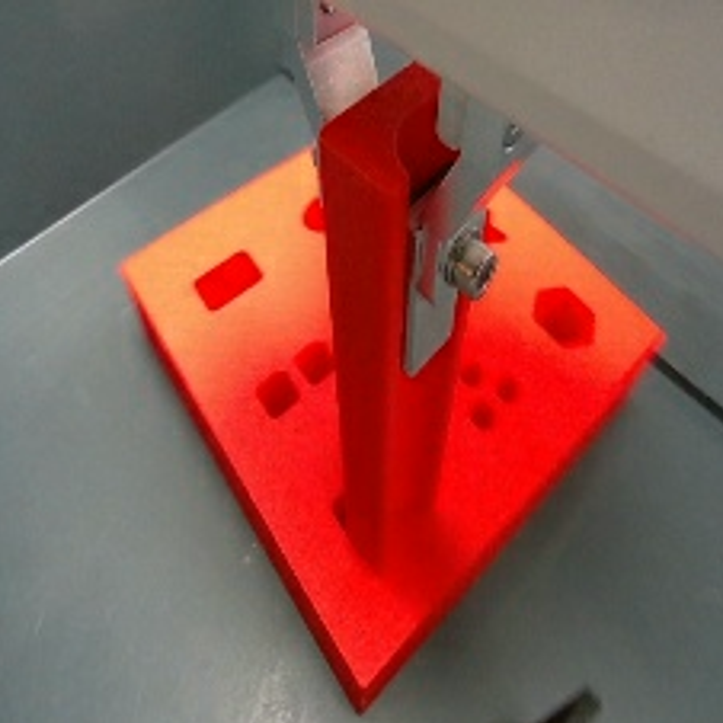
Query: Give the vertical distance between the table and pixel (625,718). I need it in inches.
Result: 0.0
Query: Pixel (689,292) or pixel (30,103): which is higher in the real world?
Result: pixel (30,103)
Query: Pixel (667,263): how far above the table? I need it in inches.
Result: 1.4
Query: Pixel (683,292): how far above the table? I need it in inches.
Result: 1.2
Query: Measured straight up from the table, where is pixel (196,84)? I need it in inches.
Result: 0.9
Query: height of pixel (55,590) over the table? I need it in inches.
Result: 0.0
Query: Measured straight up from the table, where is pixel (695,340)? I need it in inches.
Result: 0.8
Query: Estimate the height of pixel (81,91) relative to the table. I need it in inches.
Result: 2.1
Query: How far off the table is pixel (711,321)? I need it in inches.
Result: 1.1
